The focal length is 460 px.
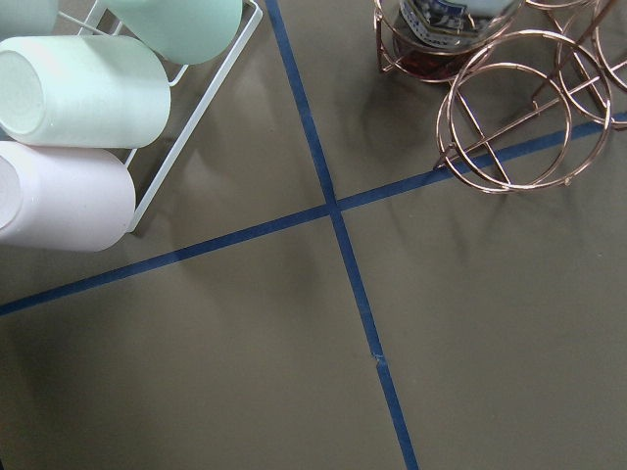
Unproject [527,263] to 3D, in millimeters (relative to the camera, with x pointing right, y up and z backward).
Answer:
(170, -21, -363)

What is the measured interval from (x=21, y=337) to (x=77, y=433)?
10.8 cm

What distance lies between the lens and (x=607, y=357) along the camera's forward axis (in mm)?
358

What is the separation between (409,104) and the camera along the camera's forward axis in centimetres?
36.9

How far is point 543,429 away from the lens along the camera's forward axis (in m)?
0.370

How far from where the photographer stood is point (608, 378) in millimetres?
359

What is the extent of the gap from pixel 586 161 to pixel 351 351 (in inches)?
9.38

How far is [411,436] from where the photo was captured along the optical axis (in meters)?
0.387

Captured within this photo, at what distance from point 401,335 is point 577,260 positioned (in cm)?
15.0

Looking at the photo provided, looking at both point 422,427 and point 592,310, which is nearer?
point 592,310

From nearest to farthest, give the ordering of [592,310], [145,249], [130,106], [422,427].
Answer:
[130,106] → [592,310] → [422,427] → [145,249]

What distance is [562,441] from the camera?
368 millimetres

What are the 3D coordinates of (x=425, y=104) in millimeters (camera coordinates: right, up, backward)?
(90, 108, -367)

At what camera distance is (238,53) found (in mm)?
384

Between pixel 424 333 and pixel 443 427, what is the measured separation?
0.267 feet

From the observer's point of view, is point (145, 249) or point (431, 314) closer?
point (431, 314)

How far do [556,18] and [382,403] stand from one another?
1.109 ft

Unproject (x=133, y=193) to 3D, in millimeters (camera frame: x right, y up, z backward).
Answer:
(-126, 31, -319)

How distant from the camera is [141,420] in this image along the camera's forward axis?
1.397 feet

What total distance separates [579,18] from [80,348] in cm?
51.0

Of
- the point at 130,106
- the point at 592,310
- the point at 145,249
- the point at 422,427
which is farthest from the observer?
the point at 145,249

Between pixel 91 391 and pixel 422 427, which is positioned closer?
pixel 422 427

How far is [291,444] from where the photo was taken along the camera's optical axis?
40.4 centimetres
